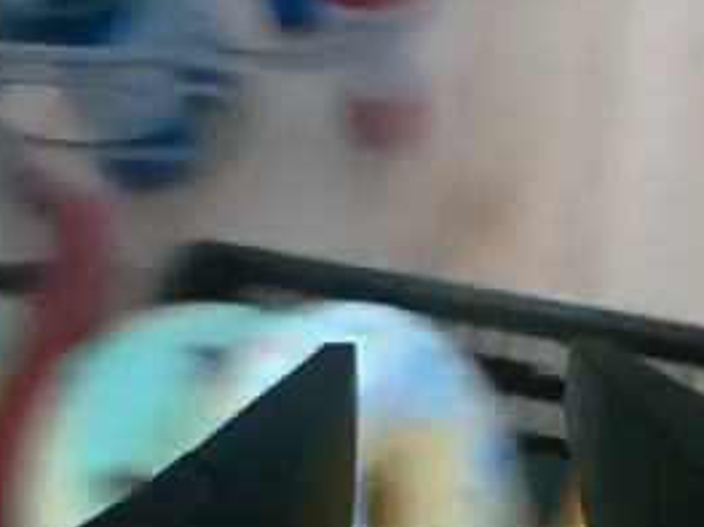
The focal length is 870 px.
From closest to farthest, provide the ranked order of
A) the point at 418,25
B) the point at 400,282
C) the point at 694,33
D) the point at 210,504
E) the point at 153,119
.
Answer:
the point at 210,504 → the point at 400,282 → the point at 418,25 → the point at 153,119 → the point at 694,33

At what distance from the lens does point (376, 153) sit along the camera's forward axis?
303 millimetres

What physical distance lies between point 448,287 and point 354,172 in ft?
0.34

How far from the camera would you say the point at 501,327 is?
203mm

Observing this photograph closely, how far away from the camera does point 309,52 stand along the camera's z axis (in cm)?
34.2

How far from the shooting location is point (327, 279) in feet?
0.69

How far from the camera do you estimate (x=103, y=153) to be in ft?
0.97

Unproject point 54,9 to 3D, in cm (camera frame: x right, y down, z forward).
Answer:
(-8.4, -7.2, 24.5)

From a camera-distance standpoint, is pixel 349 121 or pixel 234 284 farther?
pixel 349 121

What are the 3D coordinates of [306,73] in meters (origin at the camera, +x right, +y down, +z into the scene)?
(-0.017, -0.074, 0.335)

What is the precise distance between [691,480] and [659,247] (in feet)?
0.66

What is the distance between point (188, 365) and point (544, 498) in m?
0.09

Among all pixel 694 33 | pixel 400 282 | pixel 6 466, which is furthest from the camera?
pixel 694 33

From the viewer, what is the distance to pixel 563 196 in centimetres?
27.9

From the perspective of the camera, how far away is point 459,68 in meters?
0.32

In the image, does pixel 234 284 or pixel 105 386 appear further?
pixel 234 284

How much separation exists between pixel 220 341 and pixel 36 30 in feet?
0.41

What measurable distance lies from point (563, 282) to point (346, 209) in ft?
0.25

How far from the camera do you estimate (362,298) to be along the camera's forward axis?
0.21 metres

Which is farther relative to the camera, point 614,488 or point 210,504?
point 614,488

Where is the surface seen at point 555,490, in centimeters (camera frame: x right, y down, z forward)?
(4.8, 5.3, 20.4)

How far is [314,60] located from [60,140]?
101 millimetres

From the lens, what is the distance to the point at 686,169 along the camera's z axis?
276mm
